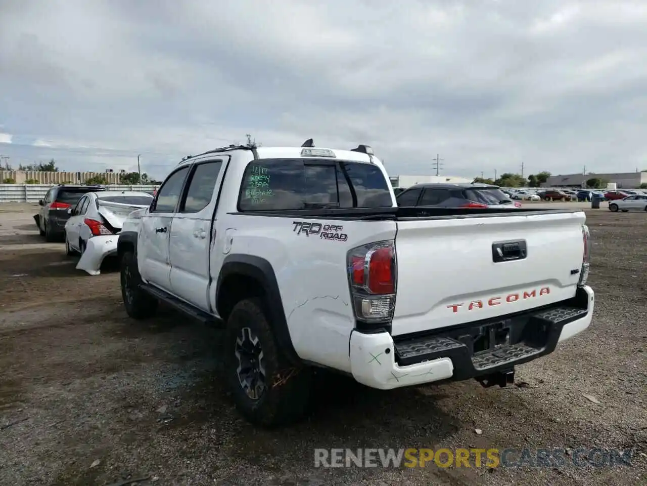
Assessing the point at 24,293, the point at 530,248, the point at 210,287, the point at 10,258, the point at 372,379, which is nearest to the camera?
the point at 372,379

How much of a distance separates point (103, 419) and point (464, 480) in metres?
2.53

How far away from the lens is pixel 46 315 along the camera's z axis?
6.51 meters

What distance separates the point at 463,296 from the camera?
286 cm

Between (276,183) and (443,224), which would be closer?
(443,224)

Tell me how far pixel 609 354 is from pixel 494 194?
29.1 feet

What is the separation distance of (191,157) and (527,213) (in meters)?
3.28

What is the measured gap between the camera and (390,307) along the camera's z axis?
2.56m

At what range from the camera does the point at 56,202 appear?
46.3 ft

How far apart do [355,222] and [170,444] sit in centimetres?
194

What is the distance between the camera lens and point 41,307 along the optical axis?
22.7 ft

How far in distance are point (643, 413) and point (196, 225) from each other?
378 cm

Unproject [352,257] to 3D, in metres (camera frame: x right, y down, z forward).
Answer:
(0.15, 0.08, 2.56)

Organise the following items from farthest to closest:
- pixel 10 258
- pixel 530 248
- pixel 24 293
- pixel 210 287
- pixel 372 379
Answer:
1. pixel 10 258
2. pixel 24 293
3. pixel 210 287
4. pixel 530 248
5. pixel 372 379

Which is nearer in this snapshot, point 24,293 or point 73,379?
point 73,379

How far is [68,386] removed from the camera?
413cm

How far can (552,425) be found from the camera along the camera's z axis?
340cm

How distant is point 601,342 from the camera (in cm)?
508

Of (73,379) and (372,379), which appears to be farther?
(73,379)

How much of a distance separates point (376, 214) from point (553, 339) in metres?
1.99

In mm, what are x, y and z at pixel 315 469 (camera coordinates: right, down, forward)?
(-50, 1354, 2889)

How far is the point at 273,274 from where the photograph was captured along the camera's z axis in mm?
3082

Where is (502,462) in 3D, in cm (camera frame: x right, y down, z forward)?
(110, 134, 296)
